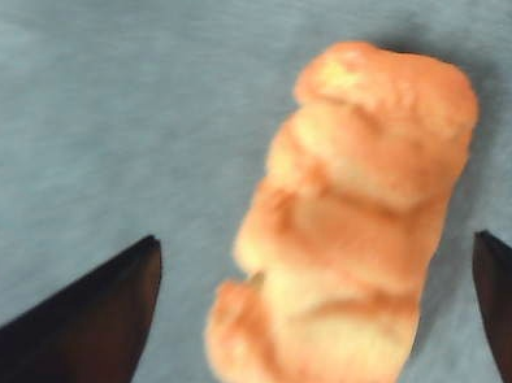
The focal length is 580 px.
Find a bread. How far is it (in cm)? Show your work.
Position in the image: (345, 233)
Endpoints: (251, 203), (429, 266)
Size in the image = √((429 − 251)² + (266 − 203)²) = 189 px
Physical size ≈ 5.5 cm
Distance from the camera = focal length × physical size ÷ size in the image = 580 × 5.5 ÷ 189 = 16.9 cm
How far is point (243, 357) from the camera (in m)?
0.155
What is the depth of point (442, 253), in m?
0.189
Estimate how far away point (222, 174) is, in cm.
21.0
